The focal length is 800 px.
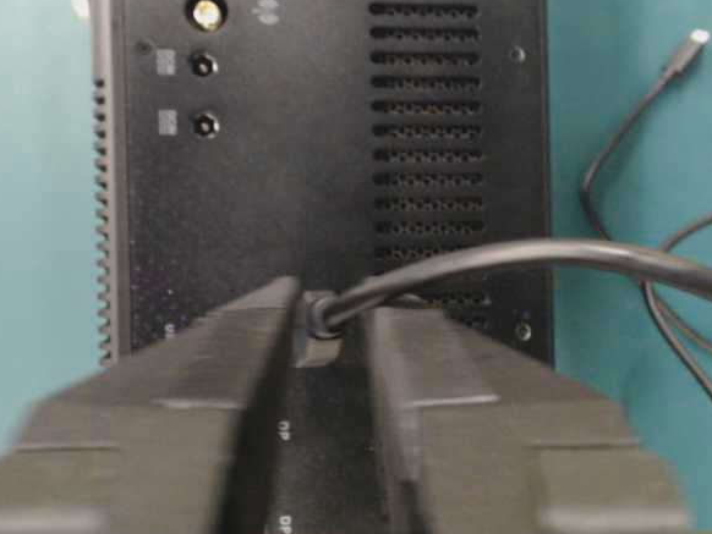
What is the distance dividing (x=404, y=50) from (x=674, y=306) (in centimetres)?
26.6

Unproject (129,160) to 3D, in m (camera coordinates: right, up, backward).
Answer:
(-0.053, 0.025, -0.186)

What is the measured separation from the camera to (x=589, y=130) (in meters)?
0.395

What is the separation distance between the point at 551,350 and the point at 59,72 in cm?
25.1

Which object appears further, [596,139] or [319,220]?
[596,139]

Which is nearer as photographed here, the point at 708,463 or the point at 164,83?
the point at 164,83

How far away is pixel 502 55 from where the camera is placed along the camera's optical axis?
20.1 centimetres

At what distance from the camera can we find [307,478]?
7.65 inches

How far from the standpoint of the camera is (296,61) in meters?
0.192

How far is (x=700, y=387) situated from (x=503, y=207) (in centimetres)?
26.0

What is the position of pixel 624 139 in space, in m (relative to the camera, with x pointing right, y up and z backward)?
(0.133, 0.063, -0.398)

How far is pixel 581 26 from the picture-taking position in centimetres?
39.5

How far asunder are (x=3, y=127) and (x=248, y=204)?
0.201 m

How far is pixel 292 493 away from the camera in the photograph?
0.635ft

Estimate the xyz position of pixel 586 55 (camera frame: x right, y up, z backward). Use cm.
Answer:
(11.4, 10.4, -39.5)

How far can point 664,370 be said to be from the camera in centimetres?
40.3

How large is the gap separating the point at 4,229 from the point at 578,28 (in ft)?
0.935

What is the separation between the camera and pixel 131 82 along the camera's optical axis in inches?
7.32

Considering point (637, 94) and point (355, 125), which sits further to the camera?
point (637, 94)

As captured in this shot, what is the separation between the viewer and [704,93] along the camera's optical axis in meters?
0.405

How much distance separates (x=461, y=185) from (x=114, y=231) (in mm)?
85
